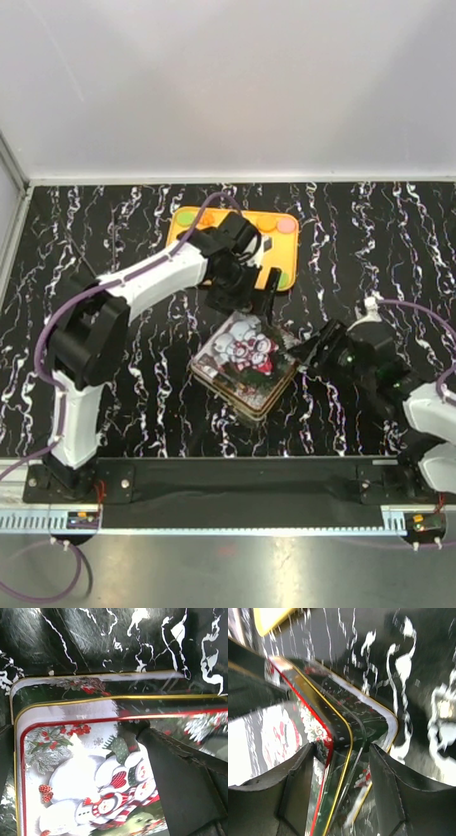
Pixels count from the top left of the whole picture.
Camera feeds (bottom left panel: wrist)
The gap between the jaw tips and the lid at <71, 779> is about 3.5 cm.
